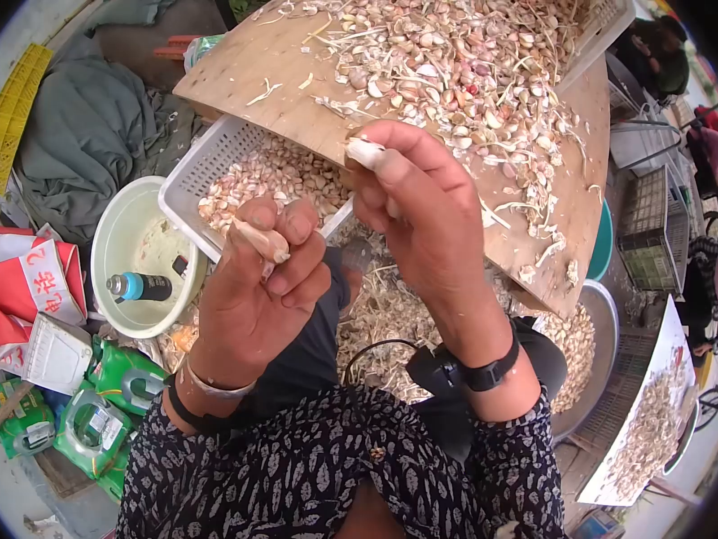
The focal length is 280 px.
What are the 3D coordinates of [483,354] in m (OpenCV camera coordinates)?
(0.104, 0.069, 0.205)

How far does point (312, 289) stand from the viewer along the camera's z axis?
0.168 metres

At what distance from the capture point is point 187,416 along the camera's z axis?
206 mm

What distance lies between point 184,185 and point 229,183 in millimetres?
128

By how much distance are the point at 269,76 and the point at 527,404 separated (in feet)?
1.999

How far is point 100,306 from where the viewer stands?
0.576 metres

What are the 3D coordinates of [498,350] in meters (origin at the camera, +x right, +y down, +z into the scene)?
(0.118, 0.068, 0.205)

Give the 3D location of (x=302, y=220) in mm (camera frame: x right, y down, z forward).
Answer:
(-31, -27, 147)

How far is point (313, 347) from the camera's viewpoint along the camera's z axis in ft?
1.196

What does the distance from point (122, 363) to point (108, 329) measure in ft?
0.462

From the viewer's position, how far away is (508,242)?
1.255 feet

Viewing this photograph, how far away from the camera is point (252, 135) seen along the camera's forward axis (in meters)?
0.626

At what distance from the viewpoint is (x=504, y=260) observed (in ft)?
1.253

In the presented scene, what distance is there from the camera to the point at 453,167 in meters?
0.146

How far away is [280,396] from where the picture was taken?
0.363 metres
